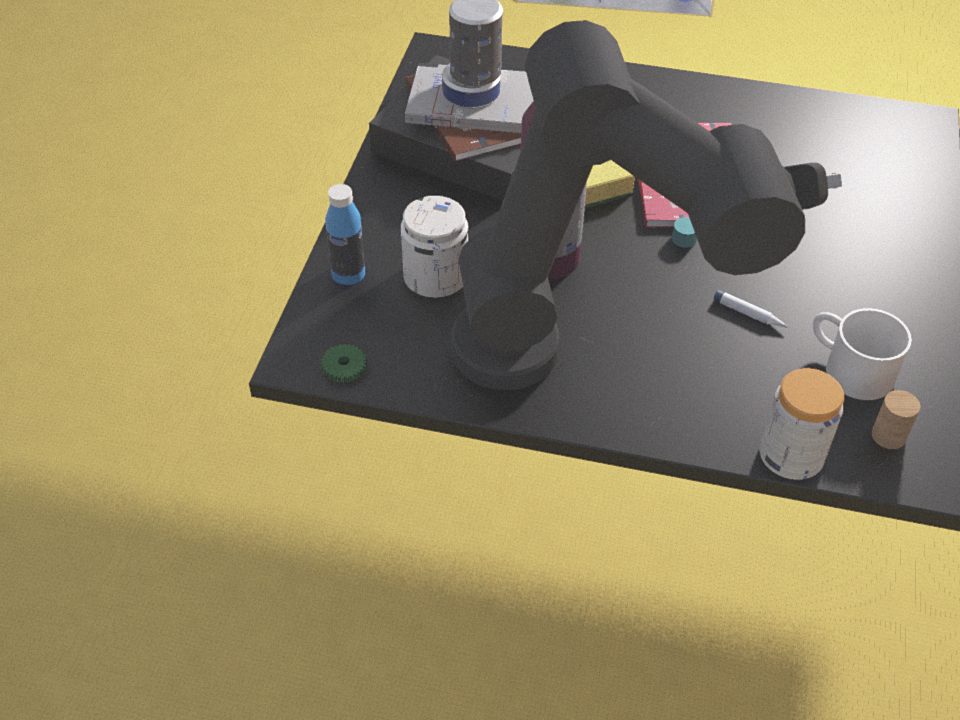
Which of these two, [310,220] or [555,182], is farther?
[310,220]

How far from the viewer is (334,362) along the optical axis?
1543 millimetres

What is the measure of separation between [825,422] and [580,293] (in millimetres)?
408

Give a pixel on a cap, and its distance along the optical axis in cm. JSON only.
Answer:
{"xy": [684, 233], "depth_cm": 168.4}

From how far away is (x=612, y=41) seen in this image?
1.282 metres

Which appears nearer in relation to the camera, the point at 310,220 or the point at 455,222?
the point at 455,222

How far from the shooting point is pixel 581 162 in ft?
4.192

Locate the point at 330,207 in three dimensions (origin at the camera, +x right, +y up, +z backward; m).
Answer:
(-0.192, 0.196, -1.567)

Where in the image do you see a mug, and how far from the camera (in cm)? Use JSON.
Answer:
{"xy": [870, 341], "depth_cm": 155.9}

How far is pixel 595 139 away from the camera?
1255 millimetres

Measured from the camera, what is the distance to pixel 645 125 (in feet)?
4.019

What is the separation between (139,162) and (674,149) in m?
1.997

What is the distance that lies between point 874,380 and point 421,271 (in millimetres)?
586

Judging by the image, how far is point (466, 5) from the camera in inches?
66.36

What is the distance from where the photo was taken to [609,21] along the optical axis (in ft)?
10.918

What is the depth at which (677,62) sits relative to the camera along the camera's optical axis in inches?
126.14

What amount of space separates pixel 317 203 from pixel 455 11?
47.49 inches

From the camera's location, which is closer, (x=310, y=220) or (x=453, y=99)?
(x=453, y=99)

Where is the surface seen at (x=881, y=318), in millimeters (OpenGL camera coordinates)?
(502, 52, -1525)
